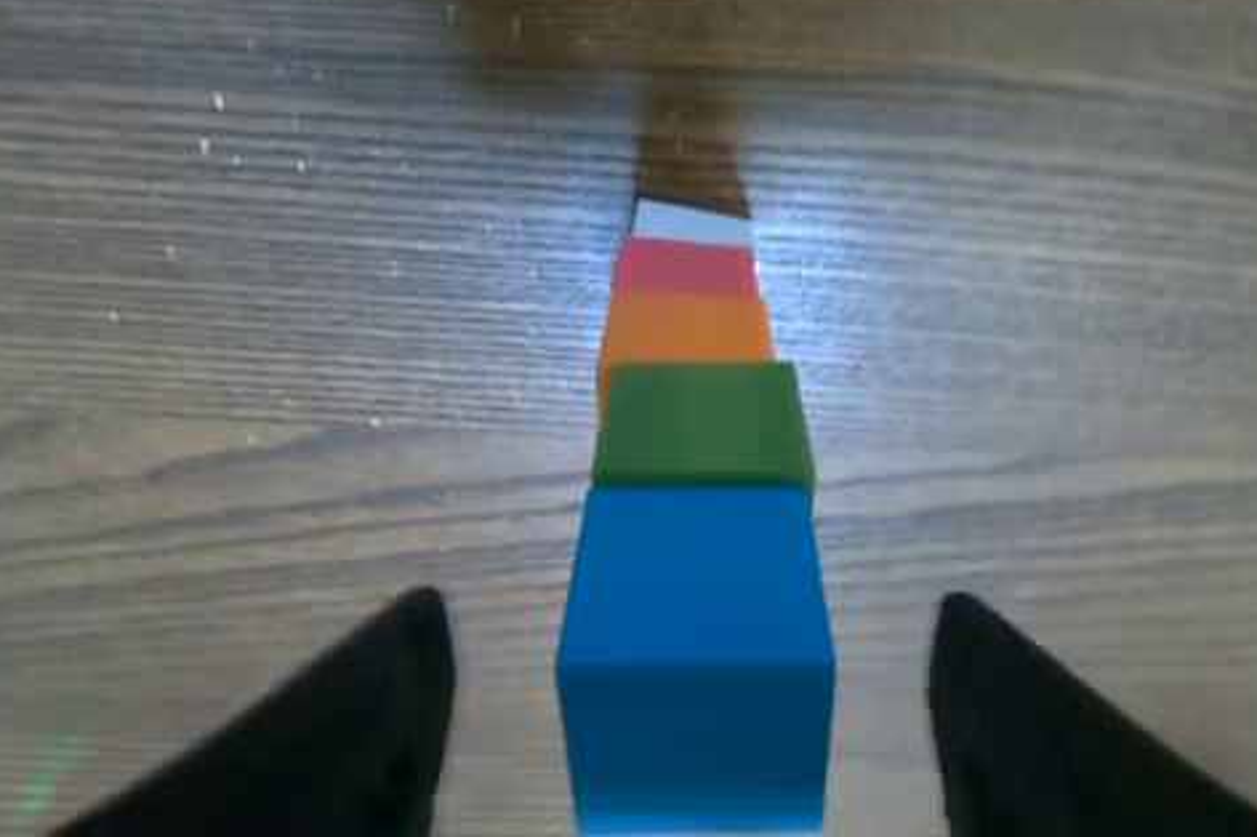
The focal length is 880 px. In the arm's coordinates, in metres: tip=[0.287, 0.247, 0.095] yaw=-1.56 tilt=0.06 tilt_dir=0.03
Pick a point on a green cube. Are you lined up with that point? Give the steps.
Green cube: pixel (701, 427)
Where the gripper would land: (694, 634)
Gap right in the picture ≈ 0.000 m
Gap up in the picture ≈ 0.014 m
Picture right, in the arm's axes = (cos(yaw), sin(yaw)) = (cos(-1.56), sin(-1.56)) = (0.011, -1.000)
Picture up, in the arm's axes = (-sin(yaw), cos(yaw)) = (1.000, 0.011)
Move = gap right × picture right + gap up × picture up = 0.000 × (0.011, -1.000) + 0.014 × (1.000, 0.011) = (0.014, 0.000) m
New position = tip + move = (0.287, 0.247) + (0.014, 0.000) = (0.301, 0.247) m
Distance to move = √(0.014² + 0.000²) = 0.014 m
Lined up (within 0.02 m)? 0.014 < 0.02, so yes
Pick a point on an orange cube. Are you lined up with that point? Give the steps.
Orange cube: pixel (691, 331)
Where the gripper would land: (694, 634)
Gap right in the picture ≈ -0.002 m
Gap up in the picture ≈ 0.016 m
Picture right, in the arm's axes = (cos(yaw), sin(yaw)) = (cos(-1.56), sin(-1.56)) = (0.011, -1.000)
Picture up, in the arm's axes = (-sin(yaw), cos(yaw)) = (1.000, 0.011)
Move = gap right × picture right + gap up × picture up = -0.002 × (0.011, -1.000) + 0.016 × (1.000, 0.011) = (0.016, 0.002) m
New position = tip + move = (0.287, 0.247) + (0.016, 0.002) = (0.303, 0.249) m
Distance to move = √(0.016² + 0.002²) = 0.016 m
Lined up (within 0.02 m)? 0.016 < 0.02, so yes
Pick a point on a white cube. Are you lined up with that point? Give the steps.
White cube: pixel (696, 225)
Where the gripper would land: (694, 634)
Gap right in the picture ≈ -0.002 m
Gap up in the picture ≈ 0.018 m
Picture right, in the arm's axes = (cos(yaw), sin(yaw)) = (cos(-1.56), sin(-1.56)) = (0.011, -1.000)
Picture up, in the arm's axes = (-sin(yaw), cos(yaw)) = (1.000, 0.011)
Move = gap right × picture right + gap up × picture up = -0.002 × (0.011, -1.000) + 0.018 × (1.000, 0.011) = (0.018, 0.002) m
New position = tip + move = (0.287, 0.247) + (0.018, 0.002) = (0.305, 0.249) m
Distance to move = √(0.018² + 0.002²) = 0.018 m
Lined up (within 0.02 m)? 0.018 < 0.02, so yes
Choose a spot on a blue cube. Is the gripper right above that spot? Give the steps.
Blue cube: pixel (696, 654)
Where the gripper would land: (694, 634)
Gap right in the picture ≈ 0.000 m
Gap up in the picture ≈ 0.007 m (as if seen from straight overhead; perspective puts the point's pixel below the landing spot)
Picture right, in the arm's axes = (cos(yaw), sin(yaw)) = (cos(-1.56), sin(-1.56)) = (0.011, -1.000)
Picture up, in the arm's axes = (-sin(yaw), cos(yaw)) = (1.000, 0.011)
Move = gap right × picture right + gap up × picture up = 0.000 × (0.011, -1.000) + 0.007 × (1.000, 0.011) = (0.007, 0.000) m
New position = tip + move = (0.287, 0.247) + (0.007, 0.000) = (0.294, 0.247) m
Distance to move = √(0.007² + 0.000²) = 0.007 m
Lined up (within 0.02 m)? 0.007 < 0.02, so yes
